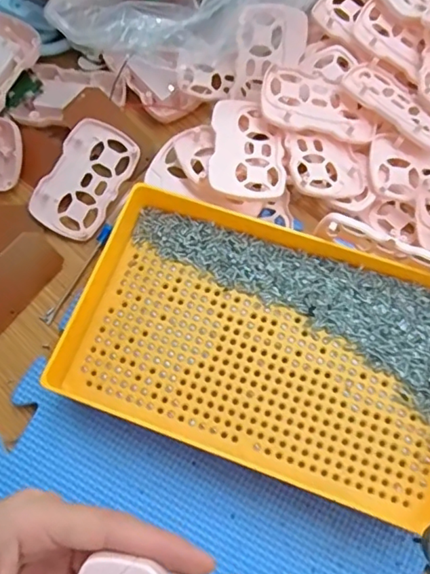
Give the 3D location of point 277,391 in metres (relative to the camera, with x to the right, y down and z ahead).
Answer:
(0.039, 0.065, 0.344)

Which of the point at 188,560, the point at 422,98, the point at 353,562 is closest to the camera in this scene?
the point at 188,560

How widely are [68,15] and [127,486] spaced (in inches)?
12.58

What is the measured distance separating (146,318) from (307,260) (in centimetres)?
11.4

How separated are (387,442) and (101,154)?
0.925 feet

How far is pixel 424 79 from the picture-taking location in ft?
1.35

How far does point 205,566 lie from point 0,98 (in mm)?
354

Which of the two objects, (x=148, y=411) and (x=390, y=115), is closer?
(x=148, y=411)

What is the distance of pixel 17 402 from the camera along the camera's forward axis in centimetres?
35.5

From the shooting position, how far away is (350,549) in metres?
0.32

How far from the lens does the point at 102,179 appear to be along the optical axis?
406mm

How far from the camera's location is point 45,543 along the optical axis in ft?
0.73

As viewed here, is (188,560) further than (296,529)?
No

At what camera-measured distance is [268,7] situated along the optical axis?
14.94 inches

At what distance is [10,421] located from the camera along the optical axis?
364 mm

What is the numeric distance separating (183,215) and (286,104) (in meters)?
0.11

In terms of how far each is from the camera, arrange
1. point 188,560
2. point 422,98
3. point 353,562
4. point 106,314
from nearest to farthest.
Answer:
point 188,560
point 353,562
point 106,314
point 422,98

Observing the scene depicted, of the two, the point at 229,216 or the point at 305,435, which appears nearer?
the point at 305,435

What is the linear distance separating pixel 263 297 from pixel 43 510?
0.625 feet

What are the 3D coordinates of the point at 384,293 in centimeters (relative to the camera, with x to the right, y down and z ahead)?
(10.8, 0.4, 34.9)

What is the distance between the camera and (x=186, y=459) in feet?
1.12

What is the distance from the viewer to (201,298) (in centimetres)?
36.5

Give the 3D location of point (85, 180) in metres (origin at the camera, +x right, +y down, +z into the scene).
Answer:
(-0.097, -0.080, 0.404)
